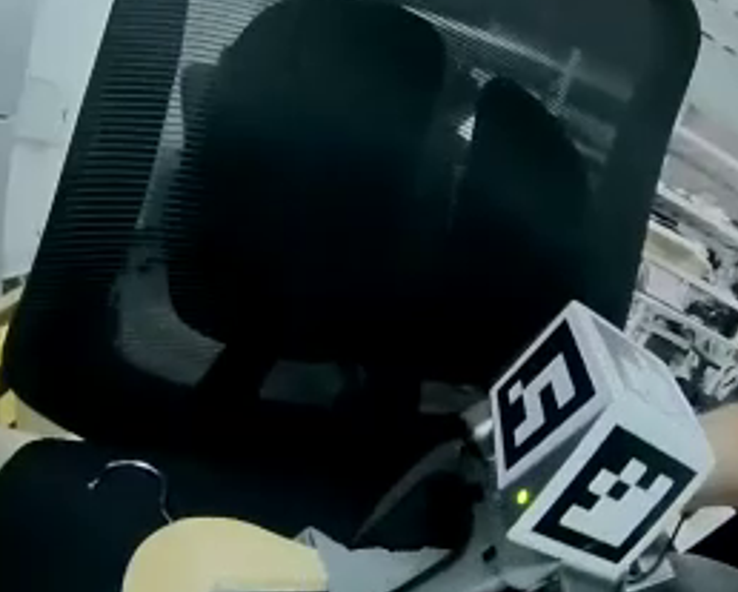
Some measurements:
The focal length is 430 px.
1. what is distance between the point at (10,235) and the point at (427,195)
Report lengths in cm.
~146.5 cm
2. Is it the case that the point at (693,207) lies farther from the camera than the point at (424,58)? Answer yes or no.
Yes
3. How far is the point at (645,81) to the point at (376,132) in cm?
~27.4 cm
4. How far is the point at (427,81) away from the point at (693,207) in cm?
~307.3 cm
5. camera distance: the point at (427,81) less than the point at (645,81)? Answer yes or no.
Yes
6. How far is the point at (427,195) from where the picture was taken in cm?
~31.2 cm
